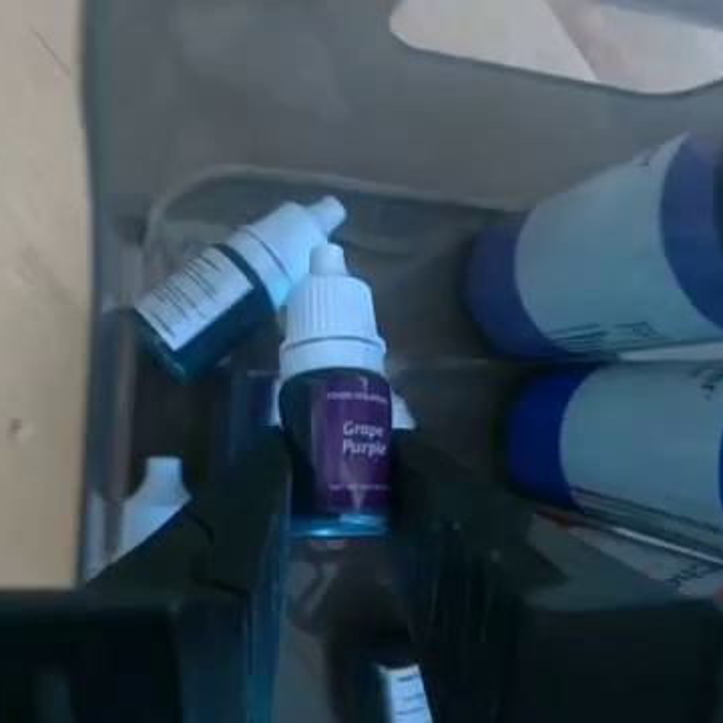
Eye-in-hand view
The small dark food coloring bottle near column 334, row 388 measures 1.7 centimeters across.
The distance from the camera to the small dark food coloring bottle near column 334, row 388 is 9.5 centimeters.
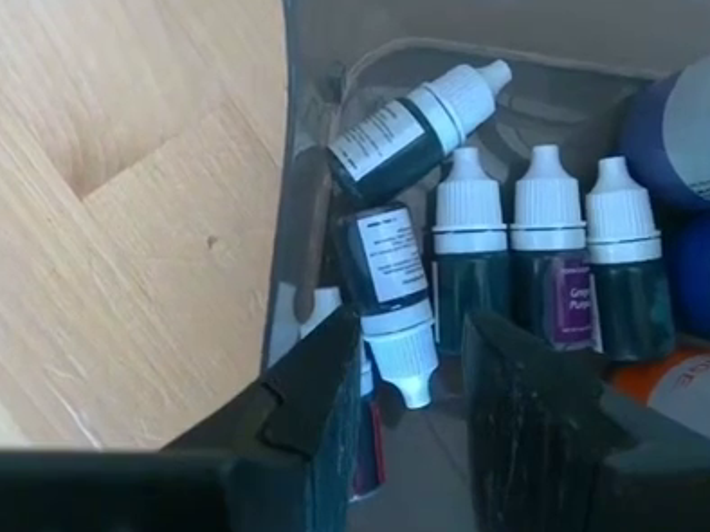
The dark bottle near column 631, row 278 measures 1.5 centimeters across.
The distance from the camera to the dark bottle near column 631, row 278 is 13.3 centimeters.
